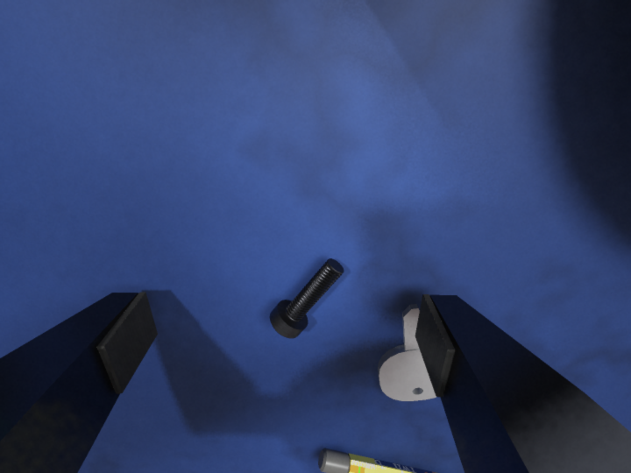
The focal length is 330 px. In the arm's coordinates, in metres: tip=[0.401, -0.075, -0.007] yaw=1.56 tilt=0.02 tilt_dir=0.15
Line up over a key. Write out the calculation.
Key: at (406, 365)
Going straight down, the gripper lands at: (287, 296)
Gap right in the picture ~ 0.041 m
Gap up in the picture ~ -0.028 m
Picture right, in the arm's axes = (cos(yaw), sin(yaw)) = (cos(1.56), sin(1.56)) = (0.011, 1.000)
Picture up, in the arm's axes = (-sin(yaw), cos(yaw)) = (-1.000, 0.011)
Move = gap right * picture right + gap up * picture up = 0.041 * (0.011, 1.000) + (-0.028) * (-1.000, 0.011) = (0.028, 0.041) m
New position = tip + move = (0.401, -0.075) + (0.028, 0.041) = (0.429, -0.034) m
Length of the move = sqrt(0.028**2 + 0.041**2) = 0.050 m
Lined up before the move (within 0.02 m)? 0.050 >= 0.02, so no
